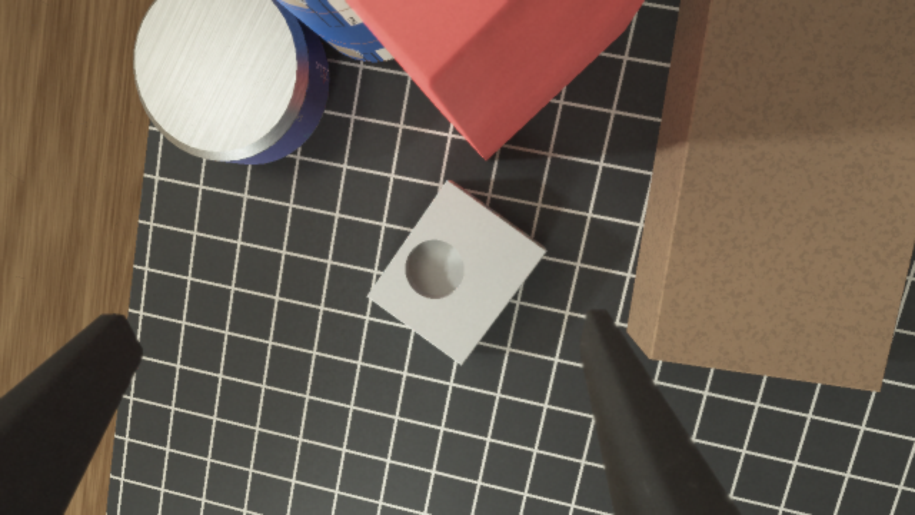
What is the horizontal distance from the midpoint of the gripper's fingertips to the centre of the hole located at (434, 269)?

Roughly 0.7 cm.

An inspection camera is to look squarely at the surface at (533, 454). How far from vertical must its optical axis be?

Roughly 0 degrees.

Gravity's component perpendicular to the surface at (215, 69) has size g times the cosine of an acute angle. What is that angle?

Roughly 0 degrees.

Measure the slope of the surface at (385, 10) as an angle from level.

Roughly 0 degrees.

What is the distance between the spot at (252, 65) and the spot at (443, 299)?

Roughly 13.7 cm.

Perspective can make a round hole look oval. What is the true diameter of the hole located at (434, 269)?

Roughly 2.9 cm.

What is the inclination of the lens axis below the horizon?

Roughly 81 degrees.

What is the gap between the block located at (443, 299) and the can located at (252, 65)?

Roughly 7.2 cm.

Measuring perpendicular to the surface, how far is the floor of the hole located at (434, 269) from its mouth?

Roughly 0.9 cm.

